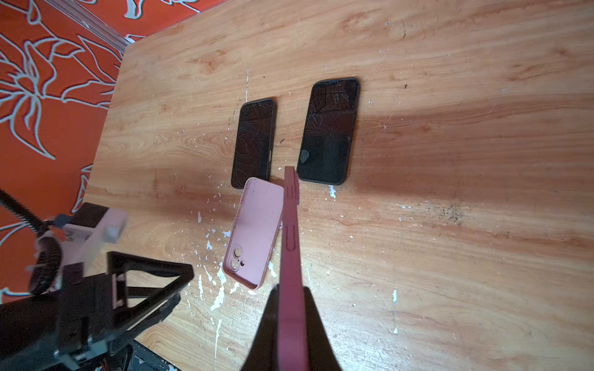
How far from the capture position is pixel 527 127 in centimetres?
21.7

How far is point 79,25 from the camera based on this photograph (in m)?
0.621

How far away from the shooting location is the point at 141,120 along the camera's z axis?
21.81 inches

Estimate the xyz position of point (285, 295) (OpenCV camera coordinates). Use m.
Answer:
(-0.002, 0.036, 0.069)

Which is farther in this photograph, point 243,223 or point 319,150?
point 243,223

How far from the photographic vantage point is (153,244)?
1.410ft

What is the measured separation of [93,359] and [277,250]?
0.671ft

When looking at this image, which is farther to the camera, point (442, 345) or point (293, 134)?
point (293, 134)

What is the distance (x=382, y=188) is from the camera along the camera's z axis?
0.870 feet

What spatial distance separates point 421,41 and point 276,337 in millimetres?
360

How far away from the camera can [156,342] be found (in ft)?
1.225

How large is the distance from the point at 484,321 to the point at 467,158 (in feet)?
0.506

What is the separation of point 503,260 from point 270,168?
294 millimetres

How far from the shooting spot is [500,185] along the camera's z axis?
217 mm

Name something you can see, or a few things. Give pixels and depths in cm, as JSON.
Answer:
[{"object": "black phone", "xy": [254, 141], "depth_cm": 35.8}, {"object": "pink phone", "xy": [291, 245], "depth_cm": 8.6}]

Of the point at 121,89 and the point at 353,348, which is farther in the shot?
the point at 121,89

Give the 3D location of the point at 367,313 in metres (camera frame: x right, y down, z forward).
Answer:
(0.090, 0.147, 0.244)

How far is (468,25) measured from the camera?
26.1cm
